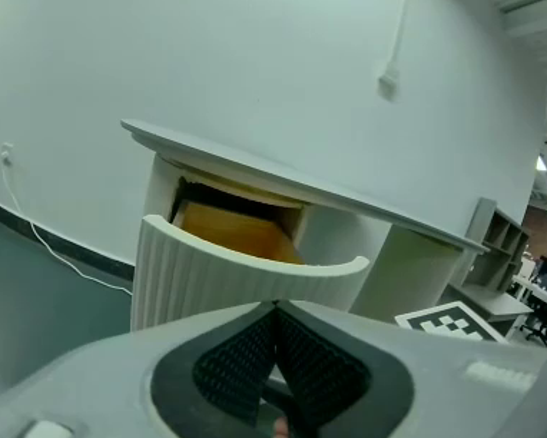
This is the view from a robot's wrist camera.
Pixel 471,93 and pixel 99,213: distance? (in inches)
82.1 inches
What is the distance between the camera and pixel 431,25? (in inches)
27.9 inches
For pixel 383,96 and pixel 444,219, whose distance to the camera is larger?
pixel 444,219
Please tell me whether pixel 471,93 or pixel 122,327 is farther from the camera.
pixel 471,93
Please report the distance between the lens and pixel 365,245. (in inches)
41.0 inches
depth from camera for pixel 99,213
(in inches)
33.0 inches
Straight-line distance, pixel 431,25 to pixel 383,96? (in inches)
23.2 inches
